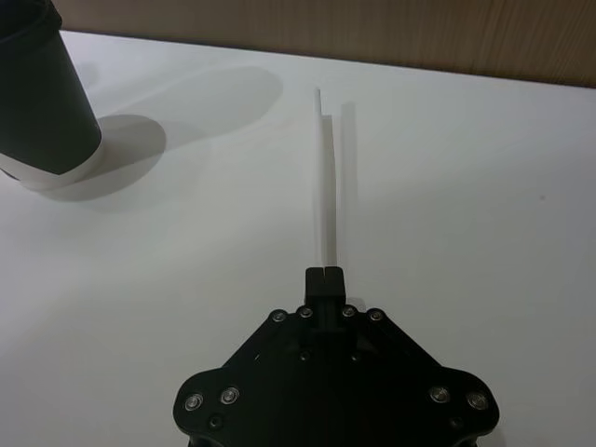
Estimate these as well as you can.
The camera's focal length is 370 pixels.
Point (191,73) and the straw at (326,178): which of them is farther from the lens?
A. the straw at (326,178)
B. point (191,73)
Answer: B. point (191,73)
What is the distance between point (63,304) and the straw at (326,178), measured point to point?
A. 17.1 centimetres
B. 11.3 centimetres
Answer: A. 17.1 centimetres
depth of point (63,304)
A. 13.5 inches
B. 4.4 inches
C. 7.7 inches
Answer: C. 7.7 inches
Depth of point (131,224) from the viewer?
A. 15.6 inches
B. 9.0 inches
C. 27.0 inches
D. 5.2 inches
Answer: B. 9.0 inches
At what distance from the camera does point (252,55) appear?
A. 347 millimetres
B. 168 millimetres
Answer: A. 347 millimetres
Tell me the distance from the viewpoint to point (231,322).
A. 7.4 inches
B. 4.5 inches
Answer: A. 7.4 inches
